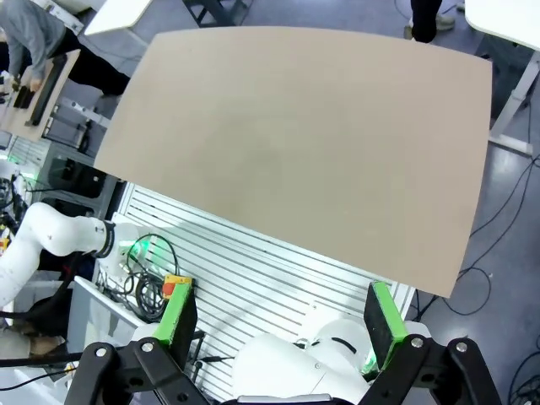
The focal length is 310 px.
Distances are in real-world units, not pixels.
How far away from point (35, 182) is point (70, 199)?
0.314m

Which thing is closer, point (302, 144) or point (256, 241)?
point (302, 144)

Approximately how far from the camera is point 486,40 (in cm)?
103.0

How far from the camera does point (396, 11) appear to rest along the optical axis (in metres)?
1.643

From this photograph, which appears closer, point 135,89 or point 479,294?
point 135,89

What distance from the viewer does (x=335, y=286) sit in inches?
29.97

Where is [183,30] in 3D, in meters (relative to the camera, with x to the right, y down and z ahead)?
(-0.333, -0.674, 0.991)

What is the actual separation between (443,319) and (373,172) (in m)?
1.056

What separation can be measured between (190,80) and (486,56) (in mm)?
1407

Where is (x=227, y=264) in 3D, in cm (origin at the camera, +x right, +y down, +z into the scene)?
(-13.0, 16.4, 88.7)

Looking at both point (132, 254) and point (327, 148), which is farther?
point (132, 254)

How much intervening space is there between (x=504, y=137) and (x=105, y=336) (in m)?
2.036

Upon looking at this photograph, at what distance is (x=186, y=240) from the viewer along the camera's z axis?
958 millimetres

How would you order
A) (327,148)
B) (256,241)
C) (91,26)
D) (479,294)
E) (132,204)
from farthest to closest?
(91,26), (479,294), (132,204), (256,241), (327,148)

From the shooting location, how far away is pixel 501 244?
120.0 cm

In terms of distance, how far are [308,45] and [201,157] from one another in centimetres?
43.9

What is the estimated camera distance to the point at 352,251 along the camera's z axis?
629 millimetres

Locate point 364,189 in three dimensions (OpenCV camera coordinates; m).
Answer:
(0.202, -0.042, 0.645)

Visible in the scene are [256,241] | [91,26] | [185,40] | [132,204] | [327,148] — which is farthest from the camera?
[91,26]

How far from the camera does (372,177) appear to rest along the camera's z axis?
643 mm

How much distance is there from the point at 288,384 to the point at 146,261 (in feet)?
2.586

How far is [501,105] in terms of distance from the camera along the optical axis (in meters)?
1.212

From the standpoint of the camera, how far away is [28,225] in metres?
0.645
